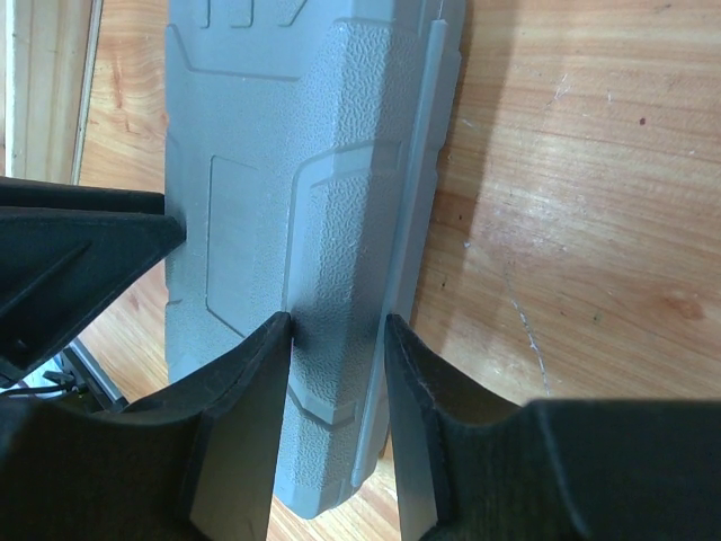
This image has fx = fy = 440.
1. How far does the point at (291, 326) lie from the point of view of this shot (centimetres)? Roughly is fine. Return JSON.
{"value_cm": 14}
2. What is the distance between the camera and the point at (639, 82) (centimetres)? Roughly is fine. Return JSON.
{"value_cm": 11}
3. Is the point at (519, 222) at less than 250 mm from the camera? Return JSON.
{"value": true}
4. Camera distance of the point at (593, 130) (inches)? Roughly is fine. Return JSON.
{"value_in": 5}
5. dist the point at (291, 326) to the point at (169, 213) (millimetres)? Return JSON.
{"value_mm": 91}
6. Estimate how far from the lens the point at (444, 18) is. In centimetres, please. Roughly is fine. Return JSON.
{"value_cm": 12}
